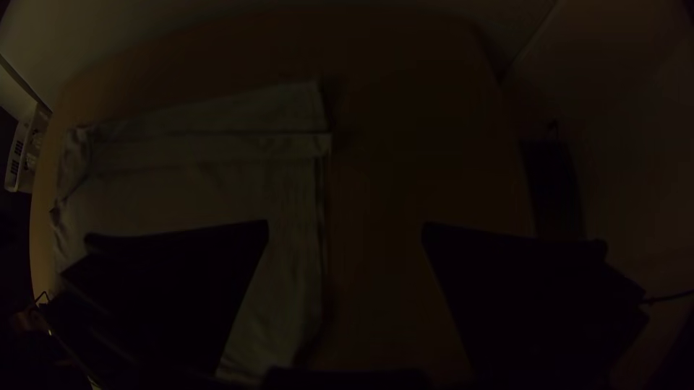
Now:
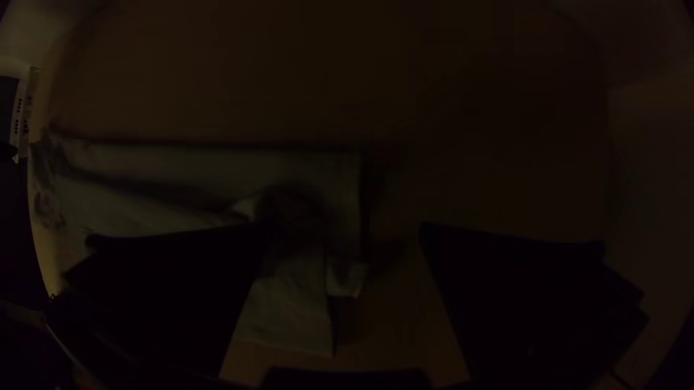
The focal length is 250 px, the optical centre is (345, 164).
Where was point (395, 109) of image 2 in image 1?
[336, 63]
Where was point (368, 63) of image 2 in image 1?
[320, 49]
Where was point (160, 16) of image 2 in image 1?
[199, 43]
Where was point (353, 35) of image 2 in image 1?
[312, 40]
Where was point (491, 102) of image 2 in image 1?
[386, 54]
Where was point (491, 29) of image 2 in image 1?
[383, 27]
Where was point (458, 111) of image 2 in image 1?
[368, 60]
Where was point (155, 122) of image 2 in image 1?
[201, 89]
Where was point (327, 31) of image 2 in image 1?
[299, 40]
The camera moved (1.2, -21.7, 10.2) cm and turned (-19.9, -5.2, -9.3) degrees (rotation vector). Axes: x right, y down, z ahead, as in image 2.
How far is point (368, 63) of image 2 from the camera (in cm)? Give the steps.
In image 1: (320, 49)
Lens distortion: too large to triangulate
Depth ≈ 17.3 cm
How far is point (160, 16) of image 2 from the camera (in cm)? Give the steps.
In image 1: (199, 43)
Lens distortion: too large to triangulate
Depth ≈ 18.2 cm
